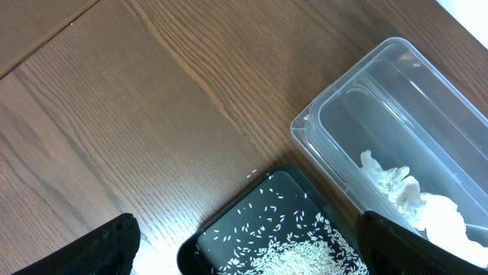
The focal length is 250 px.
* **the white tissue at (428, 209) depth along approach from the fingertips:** 15.9 centimeters.
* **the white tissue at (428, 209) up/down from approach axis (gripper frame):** Down 13.6 centimeters.
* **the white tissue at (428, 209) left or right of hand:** Right.
